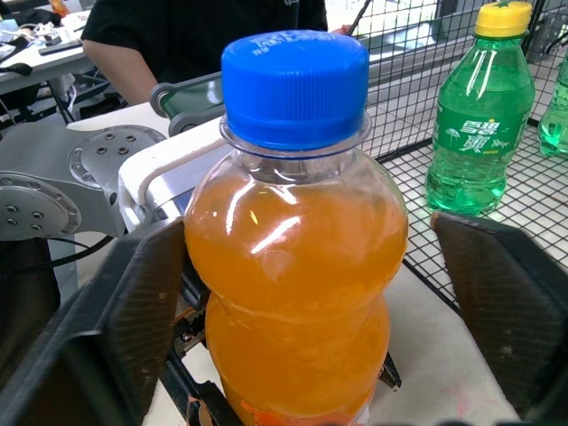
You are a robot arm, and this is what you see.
Please report the distance between the lens and the green soda bottle near (471, 131). (Unit: cm) Around 25.2 cm.
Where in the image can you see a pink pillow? I can't find the pink pillow in this picture.
